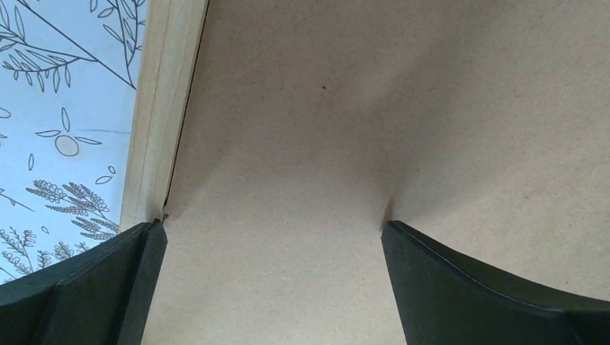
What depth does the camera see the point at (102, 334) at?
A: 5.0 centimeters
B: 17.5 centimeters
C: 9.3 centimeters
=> C: 9.3 centimeters
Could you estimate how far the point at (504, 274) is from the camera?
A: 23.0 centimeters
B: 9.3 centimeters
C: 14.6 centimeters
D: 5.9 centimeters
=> B: 9.3 centimeters
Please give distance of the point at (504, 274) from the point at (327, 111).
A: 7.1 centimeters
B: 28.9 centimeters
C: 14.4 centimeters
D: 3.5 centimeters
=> A: 7.1 centimeters
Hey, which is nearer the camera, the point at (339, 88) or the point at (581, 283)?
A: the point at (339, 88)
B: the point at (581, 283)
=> A: the point at (339, 88)
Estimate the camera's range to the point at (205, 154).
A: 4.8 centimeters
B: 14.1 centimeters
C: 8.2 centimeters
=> B: 14.1 centimeters
